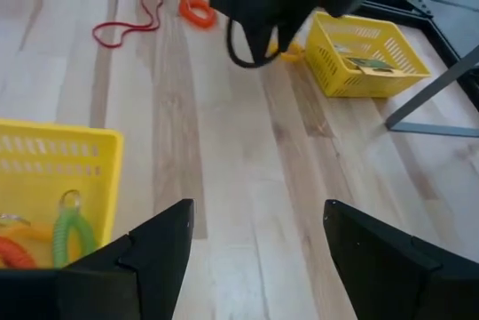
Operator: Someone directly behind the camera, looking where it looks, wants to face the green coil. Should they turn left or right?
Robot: Left.
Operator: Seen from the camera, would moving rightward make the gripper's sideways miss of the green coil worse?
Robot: Yes.
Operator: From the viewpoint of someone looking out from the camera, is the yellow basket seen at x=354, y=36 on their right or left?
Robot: Right.
